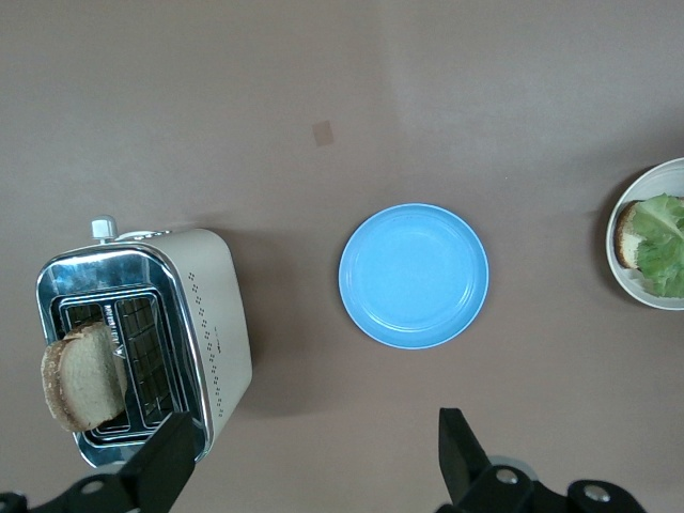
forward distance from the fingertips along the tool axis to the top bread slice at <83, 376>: 230 millimeters
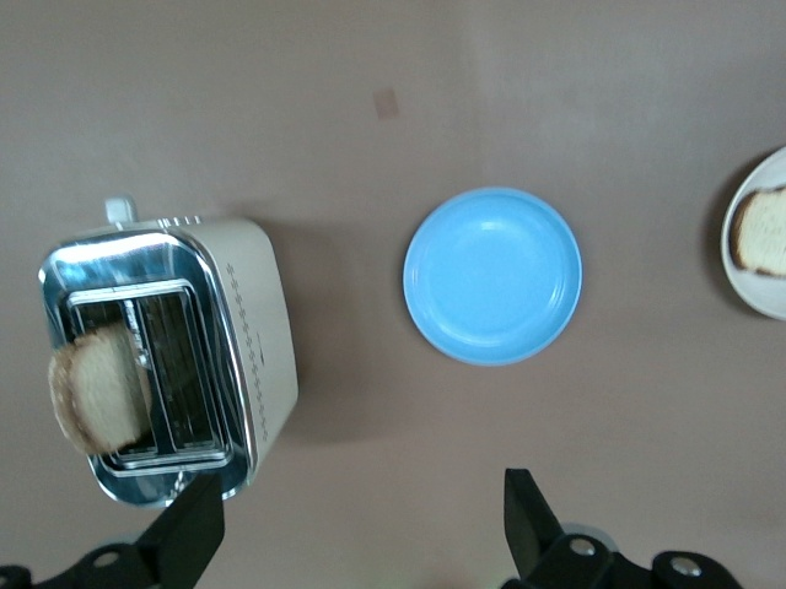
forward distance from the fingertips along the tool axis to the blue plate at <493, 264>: 388 millimeters
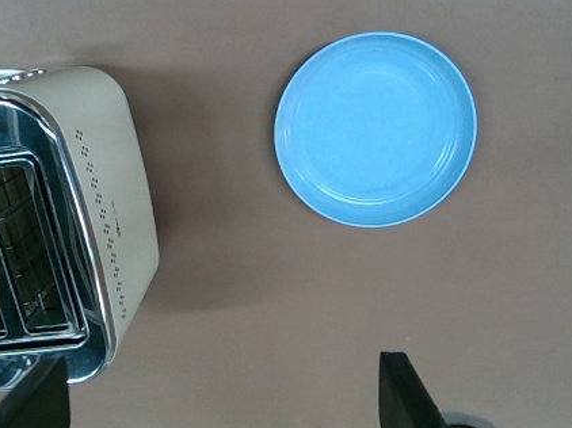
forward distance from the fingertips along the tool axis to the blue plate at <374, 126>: 377 millimeters
